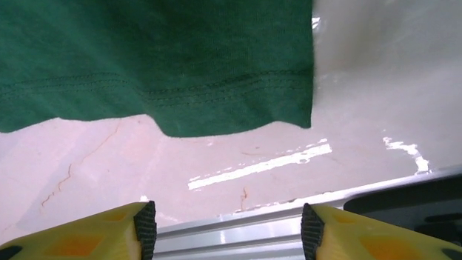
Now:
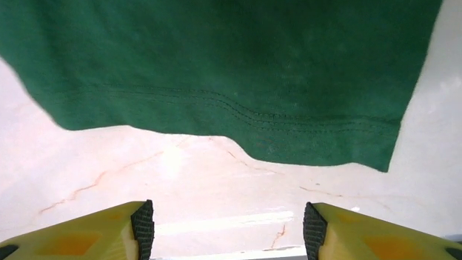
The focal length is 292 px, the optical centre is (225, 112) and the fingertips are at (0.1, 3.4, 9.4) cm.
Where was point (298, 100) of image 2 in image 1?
[184, 70]
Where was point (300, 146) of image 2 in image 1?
[207, 117]
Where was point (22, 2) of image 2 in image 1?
out of view
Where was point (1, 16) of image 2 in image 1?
out of view
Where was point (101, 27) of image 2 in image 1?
out of view
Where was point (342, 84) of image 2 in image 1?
[232, 42]
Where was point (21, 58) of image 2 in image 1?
out of view
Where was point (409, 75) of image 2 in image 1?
[301, 16]
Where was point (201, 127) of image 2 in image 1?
[119, 109]
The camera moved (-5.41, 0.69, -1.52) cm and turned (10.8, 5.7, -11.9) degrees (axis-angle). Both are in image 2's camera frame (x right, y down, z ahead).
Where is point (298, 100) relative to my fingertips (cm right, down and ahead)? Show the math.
Same point in image 1: (184, 70)
Lens distortion: small
Without the rotation = (184, 70) rotated by (-10.8, -5.7, 11.9) degrees = (159, 114)
Parallax in x = 159 - 298 = -139 px
Pixels from centre = 159 - 225 = -66 px
Depth = (focal length · move right - pixels from centre · move ahead) / parallax = (292 · (-5.41) - (-66) · (-1.52)) / (-139) = (-1579.72 - 100.32) / (-139) = -1680.04 / (-139) = 12.1 cm
Right of the camera = (x - centre x) · depth / focal length = (298 - 225) · 12.1 / 292 = 3.0 cm
Down from the camera = (y - centre y) · depth / focal length = (100 - 112) · 12.1 / 292 = -0.5 cm
Offset = (right, down, depth) - fingertips = (3.0, -0.5, 12.1) - (0.1, 3.4, 9.4) = (2.9, -3.9, 2.7) cm
Is that point where the fingertips would close? no
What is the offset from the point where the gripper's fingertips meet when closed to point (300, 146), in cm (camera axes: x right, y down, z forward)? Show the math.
Same point in image 1: (207, 117)
Lens distortion: small
Without the rotation = (207, 117) rotated by (-10.8, -5.7, 11.9) degrees = (171, 166)
Parallax in x = 171 - 300 = -129 px
Pixels from centre = 171 - 225 = -54 px
Depth = (focal length · move right - pixels from centre · move ahead) / parallax = (292 · (-5.41) - (-54) · (-1.52)) / (-129) = (-1579.72 - 82.08) / (-129) = -1661.8 / (-129) = 12.9 cm
Right of the camera = (x - centre x) · depth / focal length = (300 - 225) · 12.9 / 292 = 3.3 cm
Down from the camera = (y - centre y) · depth / focal length = (146 - 112) · 12.9 / 292 = 1.5 cm
Offset = (right, down, depth) - fingertips = (3.3, 1.5, 12.9) - (0.1, 3.4, 9.4) = (3.2, -1.9, 3.5) cm
Is that point where the fingertips would close? no
